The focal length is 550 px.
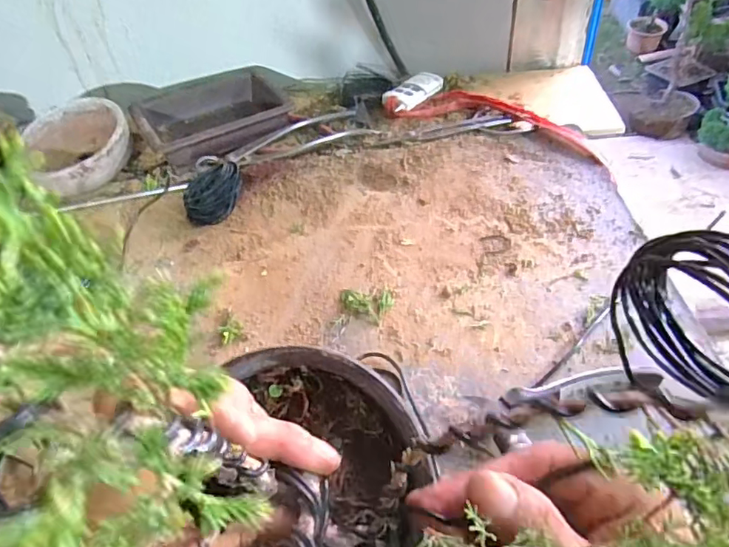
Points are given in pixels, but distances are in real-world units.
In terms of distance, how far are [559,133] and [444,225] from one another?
0.188 m

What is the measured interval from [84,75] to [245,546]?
0.696 metres

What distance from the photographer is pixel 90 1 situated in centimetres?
67.2

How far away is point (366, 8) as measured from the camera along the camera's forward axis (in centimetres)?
68.0

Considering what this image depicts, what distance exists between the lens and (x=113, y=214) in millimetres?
606

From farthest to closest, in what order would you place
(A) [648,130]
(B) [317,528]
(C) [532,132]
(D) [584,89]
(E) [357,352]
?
(A) [648,130], (D) [584,89], (C) [532,132], (E) [357,352], (B) [317,528]

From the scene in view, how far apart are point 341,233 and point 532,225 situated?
7.33 inches

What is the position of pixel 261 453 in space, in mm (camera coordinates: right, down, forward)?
(-46, 80, 246)

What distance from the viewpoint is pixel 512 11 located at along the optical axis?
0.694 m

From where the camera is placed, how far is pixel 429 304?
48.3 centimetres

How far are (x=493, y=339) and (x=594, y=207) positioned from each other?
0.190 m

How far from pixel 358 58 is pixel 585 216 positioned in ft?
1.220

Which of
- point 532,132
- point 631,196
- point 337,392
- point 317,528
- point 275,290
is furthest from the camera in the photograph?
point 631,196

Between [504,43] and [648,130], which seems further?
[648,130]

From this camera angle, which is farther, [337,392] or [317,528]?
[337,392]

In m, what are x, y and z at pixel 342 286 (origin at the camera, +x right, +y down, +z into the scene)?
(-0.020, 0.012, 0.506)

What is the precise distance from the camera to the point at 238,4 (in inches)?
27.45

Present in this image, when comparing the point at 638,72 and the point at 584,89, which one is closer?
the point at 584,89

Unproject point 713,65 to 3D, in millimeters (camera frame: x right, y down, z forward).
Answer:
(1224, -731, 1945)

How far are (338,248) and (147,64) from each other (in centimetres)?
41.2

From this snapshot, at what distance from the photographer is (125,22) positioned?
694 millimetres

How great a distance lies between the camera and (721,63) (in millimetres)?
1926

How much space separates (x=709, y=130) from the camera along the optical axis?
65.56 inches
